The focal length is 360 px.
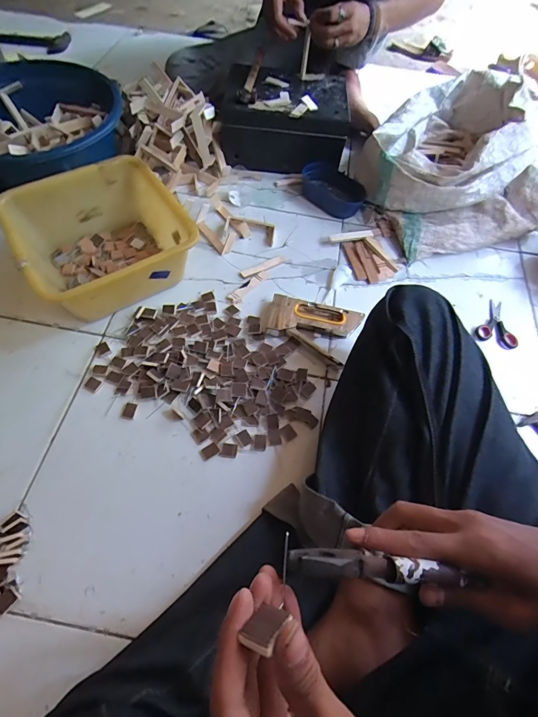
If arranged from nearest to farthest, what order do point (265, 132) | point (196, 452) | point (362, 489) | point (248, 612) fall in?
point (248, 612), point (362, 489), point (196, 452), point (265, 132)

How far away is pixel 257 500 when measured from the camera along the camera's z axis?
0.513 m

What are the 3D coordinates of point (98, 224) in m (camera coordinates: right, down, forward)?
(-0.343, -0.270, 0.713)

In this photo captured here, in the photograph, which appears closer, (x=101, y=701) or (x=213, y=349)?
(x=101, y=701)

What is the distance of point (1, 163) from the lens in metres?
0.691

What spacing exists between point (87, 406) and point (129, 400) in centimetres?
6.6

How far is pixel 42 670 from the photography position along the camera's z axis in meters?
0.405

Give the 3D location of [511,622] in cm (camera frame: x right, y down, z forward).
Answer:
(16.3, 17.7, 24.1)

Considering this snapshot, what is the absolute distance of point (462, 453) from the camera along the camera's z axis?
41.6cm

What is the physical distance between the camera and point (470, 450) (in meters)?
0.417

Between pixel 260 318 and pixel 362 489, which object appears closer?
pixel 362 489

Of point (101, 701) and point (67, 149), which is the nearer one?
point (101, 701)

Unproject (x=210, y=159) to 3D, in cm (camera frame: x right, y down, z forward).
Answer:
(-13.5, -45.8, 82.0)

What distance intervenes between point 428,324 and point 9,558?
0.603 m

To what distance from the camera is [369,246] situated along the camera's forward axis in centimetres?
75.0

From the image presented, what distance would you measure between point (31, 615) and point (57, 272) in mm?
543

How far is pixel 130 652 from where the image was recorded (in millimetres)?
371

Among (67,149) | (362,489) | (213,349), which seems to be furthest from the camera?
(67,149)

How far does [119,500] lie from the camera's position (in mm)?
495

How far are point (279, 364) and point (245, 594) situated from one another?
43.5 cm

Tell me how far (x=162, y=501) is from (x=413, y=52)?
193.7 cm

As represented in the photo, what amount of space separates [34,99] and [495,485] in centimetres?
111.4

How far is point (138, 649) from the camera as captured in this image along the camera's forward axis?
0.373 m
